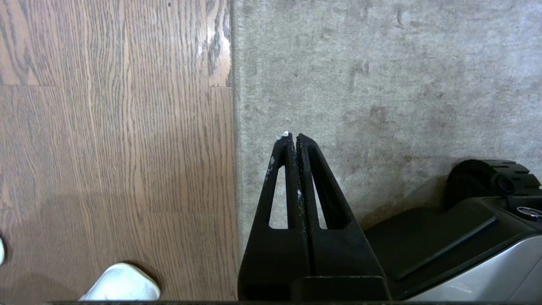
### What's the distance to point (416, 223) from the camera position? Spell it out.
Forty-one centimetres

### What's the distance to point (33, 39) from the camera position? Spell it out.
Forty-four centimetres

### Say which is nearer to the lens: point (526, 36) or point (42, 179).
Point (526, 36)

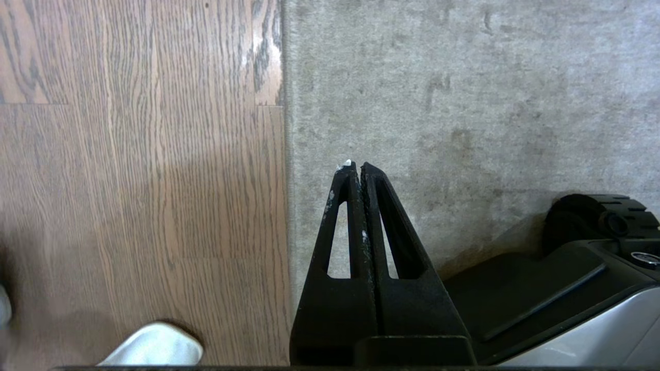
### What's the distance to point (510, 190) from the camera position? Spell it out.
Forty-seven centimetres

### What's the distance to point (548, 86) from the camera position? Spell it out.
Forty-three centimetres

### Say which is nearer to the lens: point (461, 49) or point (187, 356).
Point (461, 49)

